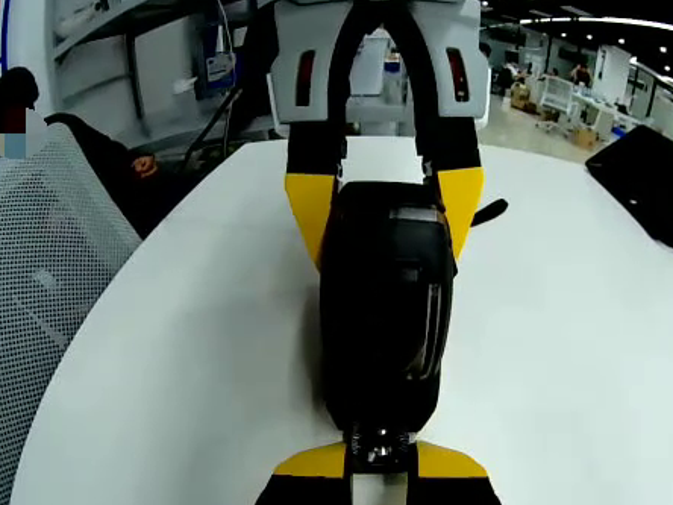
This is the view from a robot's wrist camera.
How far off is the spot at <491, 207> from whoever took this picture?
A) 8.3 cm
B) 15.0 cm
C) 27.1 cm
C)
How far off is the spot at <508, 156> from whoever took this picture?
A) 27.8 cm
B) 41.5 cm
B)
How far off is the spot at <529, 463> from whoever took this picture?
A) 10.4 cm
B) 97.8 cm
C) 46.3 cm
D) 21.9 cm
A)
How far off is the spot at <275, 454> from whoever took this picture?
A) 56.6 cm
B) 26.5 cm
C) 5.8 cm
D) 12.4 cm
D)
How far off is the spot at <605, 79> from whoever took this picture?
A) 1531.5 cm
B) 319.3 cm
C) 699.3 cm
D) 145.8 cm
B)
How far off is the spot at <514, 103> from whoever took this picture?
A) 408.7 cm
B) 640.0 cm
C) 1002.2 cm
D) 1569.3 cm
A)
